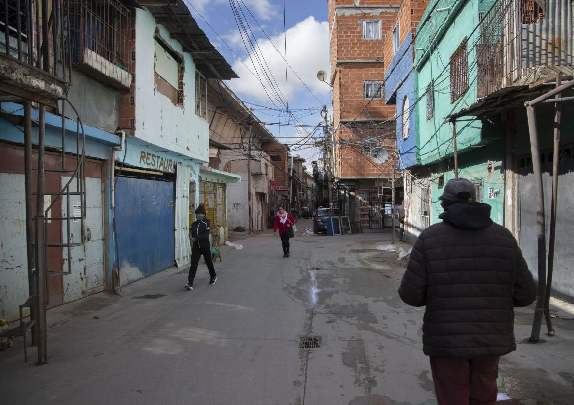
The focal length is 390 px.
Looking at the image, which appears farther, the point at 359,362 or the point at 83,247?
the point at 83,247

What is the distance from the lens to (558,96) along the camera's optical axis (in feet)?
17.7

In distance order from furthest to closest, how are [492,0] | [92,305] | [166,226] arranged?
[166,226]
[492,0]
[92,305]

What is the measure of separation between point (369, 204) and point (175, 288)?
19734mm

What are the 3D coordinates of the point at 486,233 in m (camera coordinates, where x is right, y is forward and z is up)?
(1.19, 2.35, -0.18)

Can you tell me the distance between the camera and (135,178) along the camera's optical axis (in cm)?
888

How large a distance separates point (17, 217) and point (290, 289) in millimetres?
4822

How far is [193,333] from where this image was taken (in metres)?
5.18

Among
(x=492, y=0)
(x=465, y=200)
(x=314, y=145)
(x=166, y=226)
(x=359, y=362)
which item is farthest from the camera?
(x=314, y=145)

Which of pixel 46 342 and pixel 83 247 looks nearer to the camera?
pixel 46 342

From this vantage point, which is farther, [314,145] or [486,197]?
[314,145]

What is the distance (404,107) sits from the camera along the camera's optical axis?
1512cm

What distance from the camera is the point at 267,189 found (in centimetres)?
3080

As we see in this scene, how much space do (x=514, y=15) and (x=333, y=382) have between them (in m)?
6.85

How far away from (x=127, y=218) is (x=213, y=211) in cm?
767

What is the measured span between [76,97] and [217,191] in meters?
10.1

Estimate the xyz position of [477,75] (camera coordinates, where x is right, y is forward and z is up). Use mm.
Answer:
(3942, 8156, 2623)

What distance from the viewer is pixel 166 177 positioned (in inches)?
427

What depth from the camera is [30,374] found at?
12.8ft

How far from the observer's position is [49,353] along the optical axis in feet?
14.7

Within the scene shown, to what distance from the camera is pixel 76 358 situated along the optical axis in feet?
14.2

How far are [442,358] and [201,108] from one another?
1248cm

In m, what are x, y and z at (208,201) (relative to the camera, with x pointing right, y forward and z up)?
(-3.14, 15.84, 0.05)
